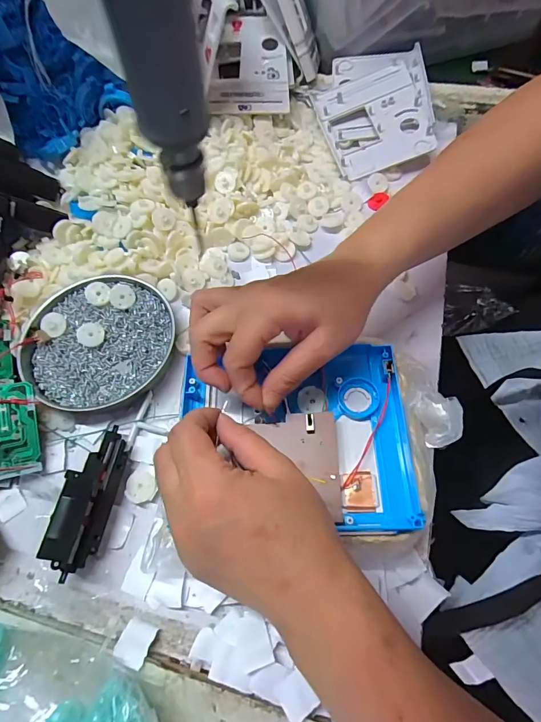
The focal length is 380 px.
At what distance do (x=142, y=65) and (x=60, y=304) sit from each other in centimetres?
26.4

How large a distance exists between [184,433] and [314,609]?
0.353 feet

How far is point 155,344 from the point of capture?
0.35 metres

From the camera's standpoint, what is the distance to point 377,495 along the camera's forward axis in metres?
0.26

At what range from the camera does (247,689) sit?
233 mm

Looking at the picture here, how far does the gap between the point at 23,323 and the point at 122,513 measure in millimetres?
206

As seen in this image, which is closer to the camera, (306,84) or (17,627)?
(17,627)

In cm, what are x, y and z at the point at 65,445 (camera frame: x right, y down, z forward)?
(-17.2, 7.1, 31.9)

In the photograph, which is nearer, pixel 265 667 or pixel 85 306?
pixel 265 667

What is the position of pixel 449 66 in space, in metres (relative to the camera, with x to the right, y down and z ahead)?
(0.253, -0.416, 0.536)

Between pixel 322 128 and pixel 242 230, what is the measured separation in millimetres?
180

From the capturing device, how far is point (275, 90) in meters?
0.47

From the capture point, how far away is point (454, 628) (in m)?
0.30

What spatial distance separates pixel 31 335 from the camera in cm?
34.4

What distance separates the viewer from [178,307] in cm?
37.9

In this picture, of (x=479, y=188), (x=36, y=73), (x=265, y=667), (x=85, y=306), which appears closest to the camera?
(x=265, y=667)

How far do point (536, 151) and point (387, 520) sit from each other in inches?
10.96

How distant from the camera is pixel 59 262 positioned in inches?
15.30

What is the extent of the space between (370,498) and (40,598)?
9.59 inches

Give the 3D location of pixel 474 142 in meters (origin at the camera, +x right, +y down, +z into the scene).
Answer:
(0.146, -0.156, 0.271)

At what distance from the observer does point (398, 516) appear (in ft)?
0.82

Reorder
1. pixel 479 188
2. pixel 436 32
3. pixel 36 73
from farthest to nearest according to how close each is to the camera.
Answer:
pixel 436 32, pixel 36 73, pixel 479 188

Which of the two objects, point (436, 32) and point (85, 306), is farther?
point (436, 32)
